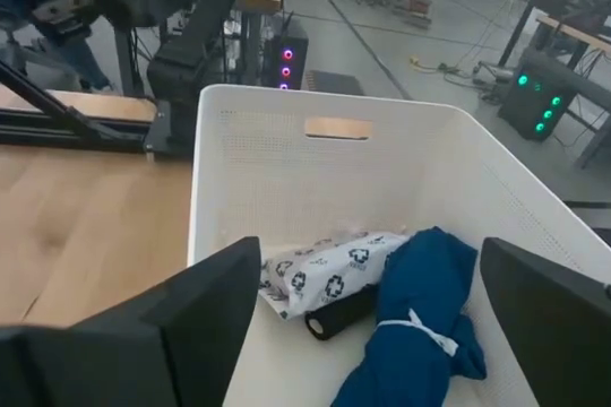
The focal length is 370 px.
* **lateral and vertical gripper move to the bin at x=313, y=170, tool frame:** left 4 centimeters; down 6 centimeters
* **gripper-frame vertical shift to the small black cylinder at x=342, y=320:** down 20 centimeters
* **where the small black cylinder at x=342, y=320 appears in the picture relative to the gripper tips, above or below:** below
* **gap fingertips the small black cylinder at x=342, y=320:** 31 centimeters
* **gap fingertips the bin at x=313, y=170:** 32 centimeters
